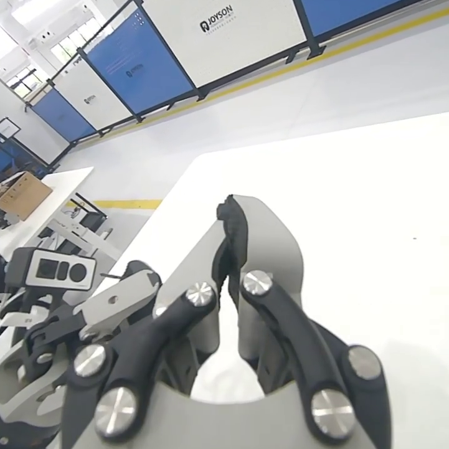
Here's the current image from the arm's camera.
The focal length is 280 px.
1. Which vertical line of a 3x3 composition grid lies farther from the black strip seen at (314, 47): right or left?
left
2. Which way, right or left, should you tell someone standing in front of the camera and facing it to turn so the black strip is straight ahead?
left
